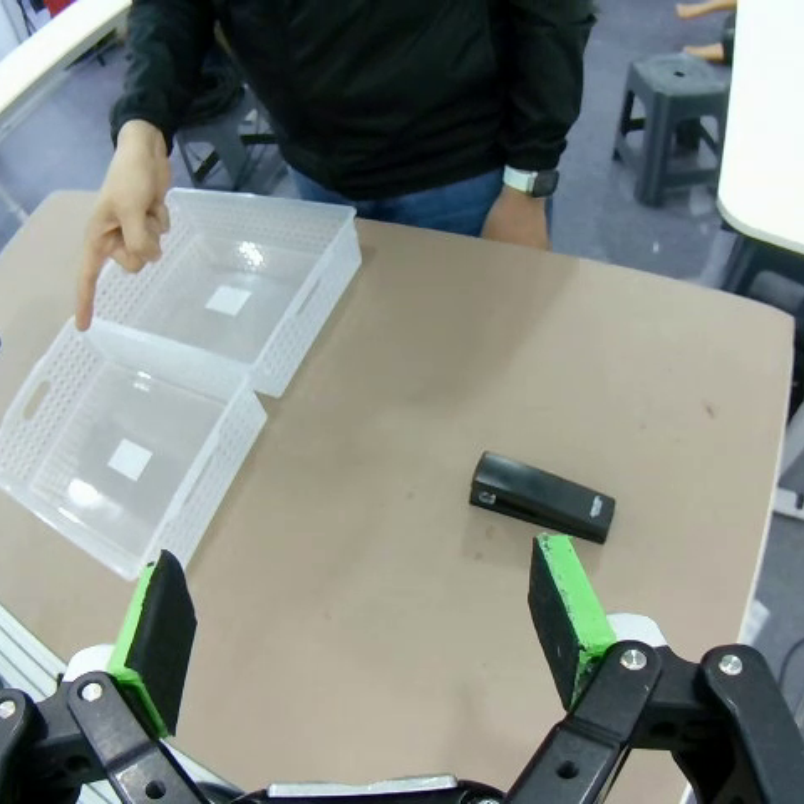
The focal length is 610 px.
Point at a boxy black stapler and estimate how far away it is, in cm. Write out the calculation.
Position in the image: (541, 498)
Opposite edges: (472, 476), (611, 520)
Size in pixels = √((611 - 472)² + (520 - 476)²) = 146 px
Actual size ≈ 11.3 cm
Depth = focal length × actual size / size in pixels = 610 × 11.3 / 146 = 47.2 cm
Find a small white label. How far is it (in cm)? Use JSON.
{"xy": [131, 456], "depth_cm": 60.2}
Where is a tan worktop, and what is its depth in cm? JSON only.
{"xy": [384, 419], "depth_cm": 56.5}
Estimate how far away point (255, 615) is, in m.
0.496
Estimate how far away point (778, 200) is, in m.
0.613
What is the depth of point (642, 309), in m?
0.571
